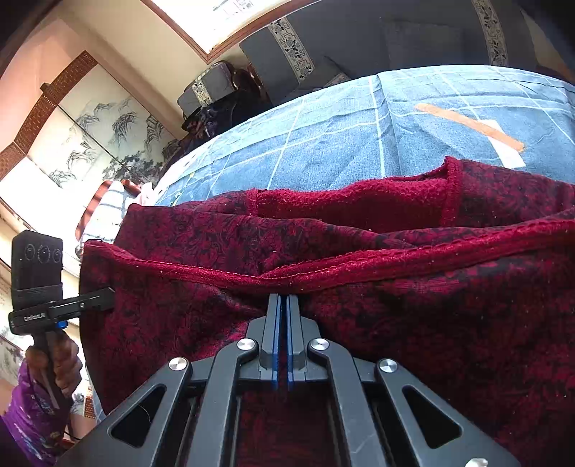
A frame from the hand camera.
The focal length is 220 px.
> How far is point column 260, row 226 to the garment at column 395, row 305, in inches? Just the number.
4.0
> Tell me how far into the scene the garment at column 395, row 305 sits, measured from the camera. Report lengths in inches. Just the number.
3.0
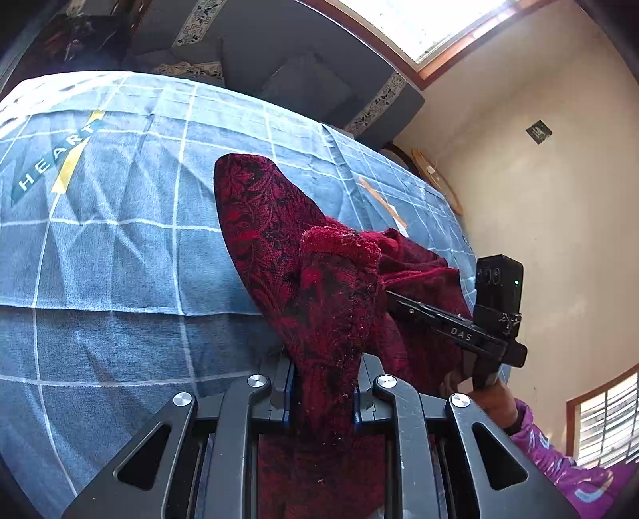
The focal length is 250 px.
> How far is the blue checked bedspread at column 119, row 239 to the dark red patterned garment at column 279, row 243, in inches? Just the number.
5.5
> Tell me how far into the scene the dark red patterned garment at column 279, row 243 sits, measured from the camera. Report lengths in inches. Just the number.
4.5
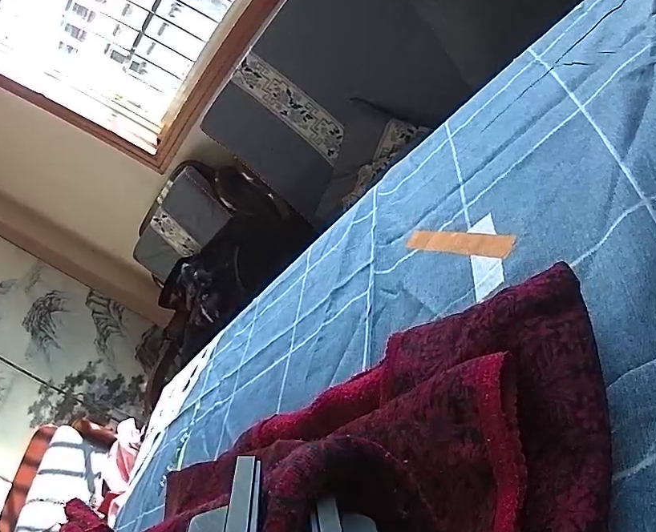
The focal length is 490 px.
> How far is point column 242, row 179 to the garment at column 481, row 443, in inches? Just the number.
63.3
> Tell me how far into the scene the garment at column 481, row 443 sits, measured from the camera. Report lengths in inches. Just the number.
7.1
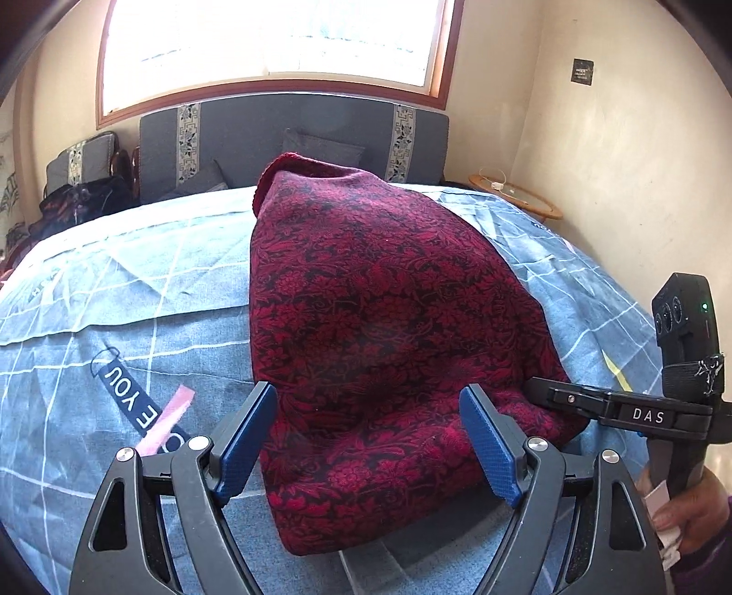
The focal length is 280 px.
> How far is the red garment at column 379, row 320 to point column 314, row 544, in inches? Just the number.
4.9
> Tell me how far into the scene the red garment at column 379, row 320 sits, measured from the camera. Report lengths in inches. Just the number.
6.3
